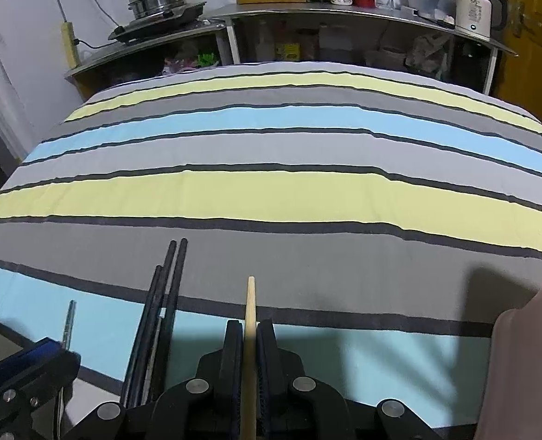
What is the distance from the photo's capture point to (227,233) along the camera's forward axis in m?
0.159

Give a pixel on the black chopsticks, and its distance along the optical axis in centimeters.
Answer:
[173, 304], 13.2 centimeters

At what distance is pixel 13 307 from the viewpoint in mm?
135

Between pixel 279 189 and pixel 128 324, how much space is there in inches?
4.68

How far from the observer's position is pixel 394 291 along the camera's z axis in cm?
12.6

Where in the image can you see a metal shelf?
(340, 14)

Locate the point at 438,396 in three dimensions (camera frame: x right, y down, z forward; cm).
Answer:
(7.5, 7.2, 9.0)

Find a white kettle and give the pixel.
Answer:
(475,7)

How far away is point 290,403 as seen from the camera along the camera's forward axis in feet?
0.228

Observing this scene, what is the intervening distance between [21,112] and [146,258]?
1.171 meters

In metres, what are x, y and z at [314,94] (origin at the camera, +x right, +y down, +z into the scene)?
(0.047, -0.131, 0.274)

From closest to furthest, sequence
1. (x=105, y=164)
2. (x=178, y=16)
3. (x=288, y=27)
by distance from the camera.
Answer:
(x=105, y=164) < (x=178, y=16) < (x=288, y=27)

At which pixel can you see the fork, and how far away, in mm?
(70,322), 128 mm

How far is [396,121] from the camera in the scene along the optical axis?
0.759 feet

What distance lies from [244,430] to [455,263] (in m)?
0.134

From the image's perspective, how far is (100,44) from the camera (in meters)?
1.056

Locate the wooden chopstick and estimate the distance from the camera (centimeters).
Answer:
(251, 304), 12.4 centimeters

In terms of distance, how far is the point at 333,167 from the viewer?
189 millimetres

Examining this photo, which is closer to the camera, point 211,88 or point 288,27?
point 211,88

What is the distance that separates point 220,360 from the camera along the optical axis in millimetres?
85

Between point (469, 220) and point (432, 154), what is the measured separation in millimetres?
67

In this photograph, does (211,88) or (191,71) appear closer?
(211,88)
